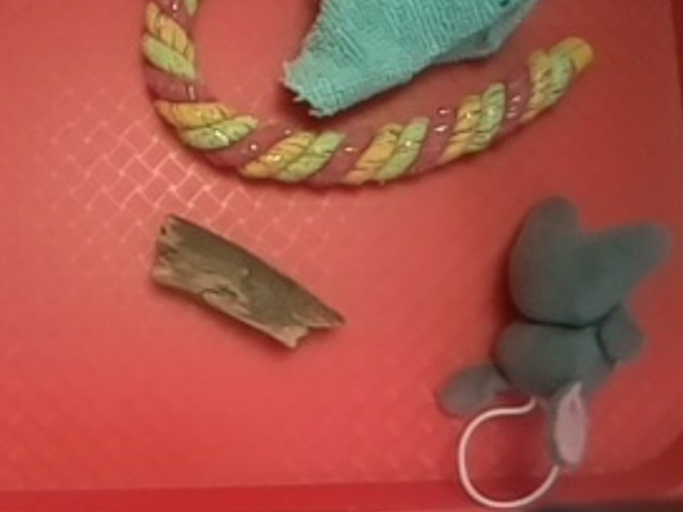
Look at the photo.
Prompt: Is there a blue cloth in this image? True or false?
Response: true

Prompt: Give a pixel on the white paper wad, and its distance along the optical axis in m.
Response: no white paper wad in this image

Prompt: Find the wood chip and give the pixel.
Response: (247, 282)

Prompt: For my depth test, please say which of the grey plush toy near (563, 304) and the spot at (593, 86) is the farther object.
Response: the spot at (593, 86)

